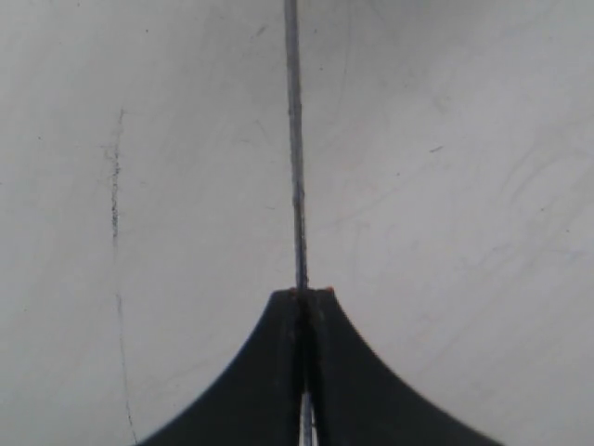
Prompt: Estimate, in the real 3D scene, the distance from the surface at (x=262, y=180) to the surface at (x=479, y=24). Round it. Spell it out.
Response: ten centimetres

Prompt: What distance is the surface at (x=471, y=389) from the camera at? Round it. Spell it out.
Response: twenty centimetres

Prompt: depth of the surface at (x=479, y=24)
Round it. Spell it out.
Response: seventeen centimetres

Prompt: Please tell me the depth of the surface at (x=142, y=297) as seen from the camera. Round it. Spell it out.
Response: twenty-three centimetres

